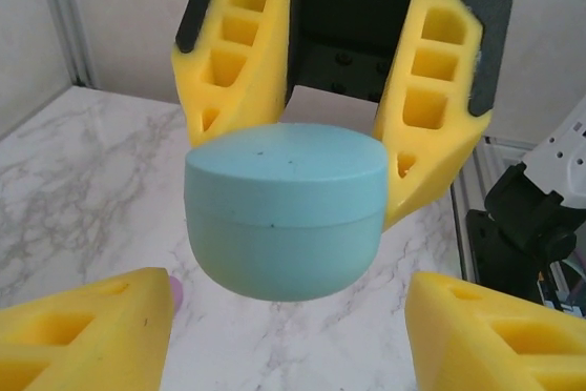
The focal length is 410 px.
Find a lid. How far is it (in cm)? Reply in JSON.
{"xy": [279, 176], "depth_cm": 6.2}
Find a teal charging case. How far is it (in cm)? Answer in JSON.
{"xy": [286, 198], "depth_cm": 6.2}
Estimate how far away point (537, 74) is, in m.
0.657
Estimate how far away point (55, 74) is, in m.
0.781
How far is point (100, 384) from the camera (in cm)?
6.0
